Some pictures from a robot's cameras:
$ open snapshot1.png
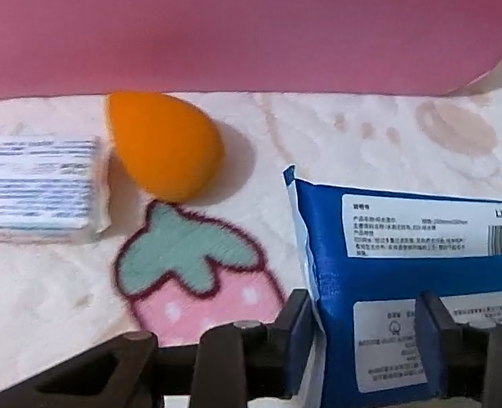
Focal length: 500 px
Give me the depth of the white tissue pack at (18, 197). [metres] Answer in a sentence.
The white tissue pack at (18, 197) sits 0.18 metres from the camera.

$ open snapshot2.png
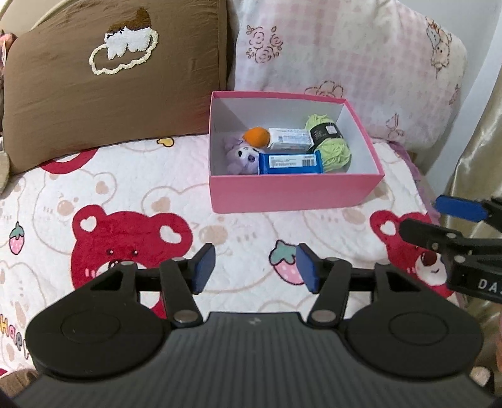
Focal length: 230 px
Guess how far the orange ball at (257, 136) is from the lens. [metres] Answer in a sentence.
Measured from the camera, the orange ball at (257, 136) is 0.42 metres away.

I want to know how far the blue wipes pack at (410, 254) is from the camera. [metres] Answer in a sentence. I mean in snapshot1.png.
The estimated depth of the blue wipes pack at (410, 254) from the camera is 0.15 metres.

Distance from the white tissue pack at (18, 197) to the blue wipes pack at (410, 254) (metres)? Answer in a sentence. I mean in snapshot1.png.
The actual distance between the blue wipes pack at (410, 254) and the white tissue pack at (18, 197) is close to 0.15 metres.

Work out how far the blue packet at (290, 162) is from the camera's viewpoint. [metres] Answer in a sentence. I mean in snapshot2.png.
The z-distance from the camera to the blue packet at (290, 162) is 0.42 metres.

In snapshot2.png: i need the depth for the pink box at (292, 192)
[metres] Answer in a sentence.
By my estimate, the pink box at (292, 192) is 0.36 metres from the camera.

